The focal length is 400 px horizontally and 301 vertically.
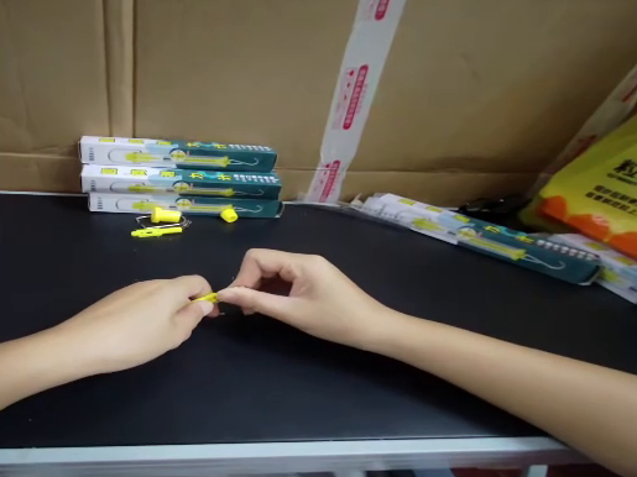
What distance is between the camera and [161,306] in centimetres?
22.3

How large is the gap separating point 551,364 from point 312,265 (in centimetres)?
15.3

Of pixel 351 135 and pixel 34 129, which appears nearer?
pixel 34 129

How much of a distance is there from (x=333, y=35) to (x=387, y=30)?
2.09 inches

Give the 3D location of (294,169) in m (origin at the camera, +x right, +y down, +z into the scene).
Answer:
(-0.033, -0.114, 0.537)

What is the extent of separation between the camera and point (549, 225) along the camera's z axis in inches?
24.53

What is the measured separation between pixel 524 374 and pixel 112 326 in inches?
9.57

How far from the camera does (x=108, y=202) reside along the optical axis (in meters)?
0.407

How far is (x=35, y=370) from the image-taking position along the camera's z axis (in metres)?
0.158

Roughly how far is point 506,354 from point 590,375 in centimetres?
4.2

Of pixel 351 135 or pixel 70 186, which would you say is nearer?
pixel 70 186

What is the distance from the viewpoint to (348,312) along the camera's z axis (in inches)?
11.03

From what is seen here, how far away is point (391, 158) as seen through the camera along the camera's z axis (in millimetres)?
580

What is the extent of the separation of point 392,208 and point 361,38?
24.0 cm

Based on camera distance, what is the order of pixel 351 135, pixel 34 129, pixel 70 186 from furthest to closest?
pixel 351 135 > pixel 70 186 > pixel 34 129

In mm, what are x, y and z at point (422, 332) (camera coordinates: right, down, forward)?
(60, 79, 289)

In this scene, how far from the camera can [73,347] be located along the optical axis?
0.174 m

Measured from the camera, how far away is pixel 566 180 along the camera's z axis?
59.9 cm

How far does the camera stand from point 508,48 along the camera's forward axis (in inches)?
20.47

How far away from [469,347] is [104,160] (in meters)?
0.389

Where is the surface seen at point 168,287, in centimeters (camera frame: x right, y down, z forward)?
(-9.3, 4.1, 24.3)

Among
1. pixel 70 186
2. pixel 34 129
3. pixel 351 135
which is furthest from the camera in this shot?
pixel 351 135
